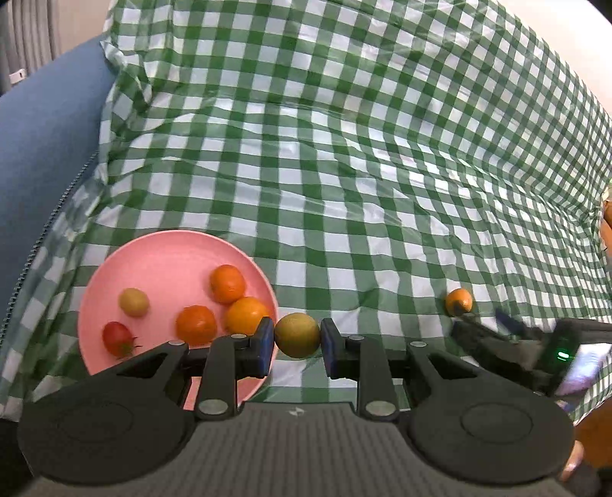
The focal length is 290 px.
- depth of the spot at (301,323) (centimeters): 13.4
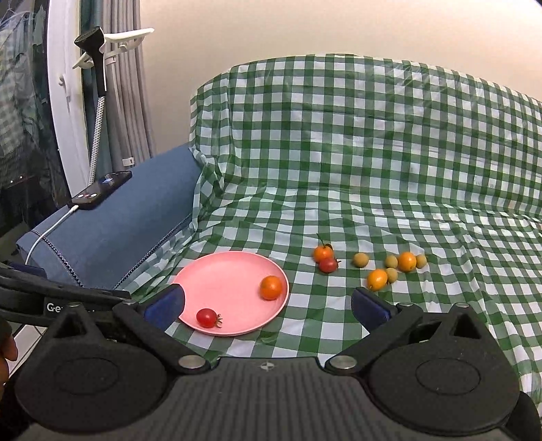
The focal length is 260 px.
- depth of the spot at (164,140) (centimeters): 109.6
